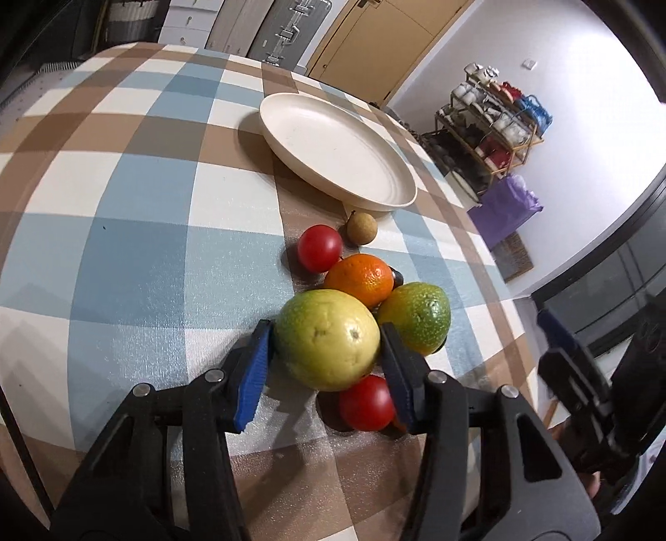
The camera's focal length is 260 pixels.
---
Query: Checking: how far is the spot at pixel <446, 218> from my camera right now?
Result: 35.9 cm.
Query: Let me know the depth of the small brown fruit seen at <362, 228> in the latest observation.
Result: 19.6 cm.
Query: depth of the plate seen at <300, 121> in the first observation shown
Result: 28.2 cm.
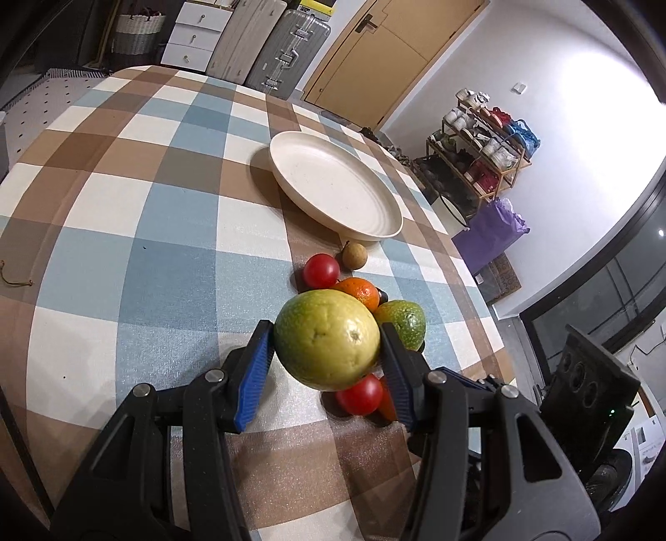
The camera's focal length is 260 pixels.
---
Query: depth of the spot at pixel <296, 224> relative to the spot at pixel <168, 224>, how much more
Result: 8.3 cm.
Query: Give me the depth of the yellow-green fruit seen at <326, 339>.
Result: 9.8 cm.
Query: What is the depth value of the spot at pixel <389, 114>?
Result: 244.1 cm.
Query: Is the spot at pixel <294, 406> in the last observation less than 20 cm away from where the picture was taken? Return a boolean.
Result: True
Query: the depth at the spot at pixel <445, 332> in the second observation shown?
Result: 28.8 cm.
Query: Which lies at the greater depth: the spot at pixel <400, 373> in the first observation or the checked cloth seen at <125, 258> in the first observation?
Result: The checked cloth seen at <125, 258> in the first observation.
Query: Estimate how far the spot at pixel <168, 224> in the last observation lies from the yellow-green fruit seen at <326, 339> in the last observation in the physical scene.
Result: 15.5 cm.
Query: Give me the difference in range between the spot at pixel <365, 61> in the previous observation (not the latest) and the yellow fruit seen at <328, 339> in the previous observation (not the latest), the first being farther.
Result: 182.3 cm.
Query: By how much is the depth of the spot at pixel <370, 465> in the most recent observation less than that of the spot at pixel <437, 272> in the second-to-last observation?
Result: 11.9 cm.
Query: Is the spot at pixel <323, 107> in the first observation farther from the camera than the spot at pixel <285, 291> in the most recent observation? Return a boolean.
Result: True
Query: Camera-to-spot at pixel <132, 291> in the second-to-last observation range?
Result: 10.3 cm.
